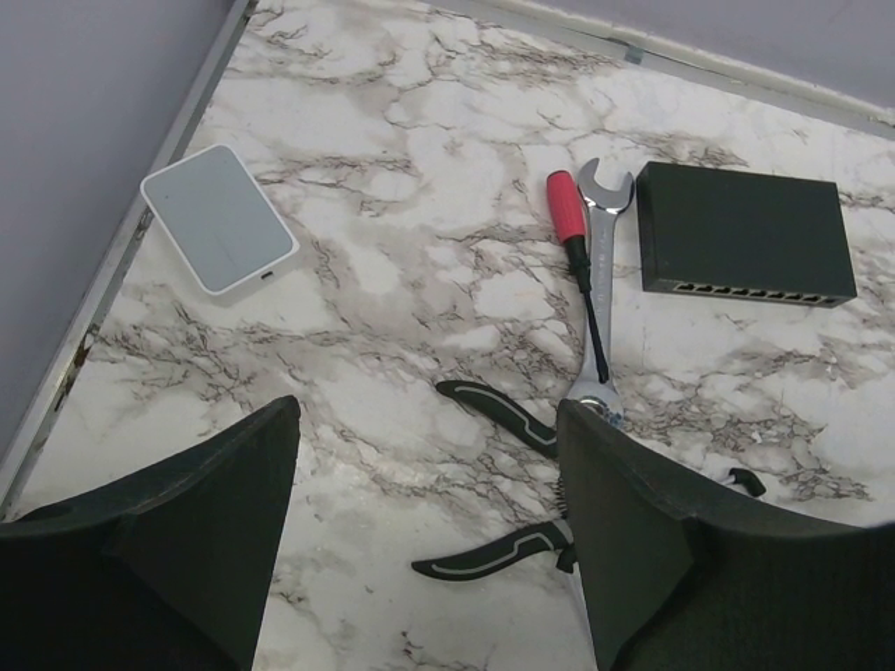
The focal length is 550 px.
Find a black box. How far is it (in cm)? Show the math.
Position in the image: (729, 234)
Endpoints: (639, 225), (847, 243)
Size in the image = sqrt((847 - 639)^2 + (243 - 225)^2) = 209 px
Real size ≈ 16.2 cm
Distance from the camera = focal length * real size / size in the image = 550 * 16.2 / 209 = 42.6 cm
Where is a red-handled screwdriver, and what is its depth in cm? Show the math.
Position in the image: (564, 199)
Endpoints: (558, 171), (605, 382)
Size in the image = sqrt((605 - 558)^2 + (382 - 171)^2) = 216 px
Real size ≈ 16.5 cm
Distance from the camera = focal length * real size / size in the image = 550 * 16.5 / 216 = 42.0 cm
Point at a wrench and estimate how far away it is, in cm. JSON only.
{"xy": [607, 203], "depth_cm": 42.7}
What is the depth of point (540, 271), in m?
0.410
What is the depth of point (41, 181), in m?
0.335
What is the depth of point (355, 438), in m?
0.359
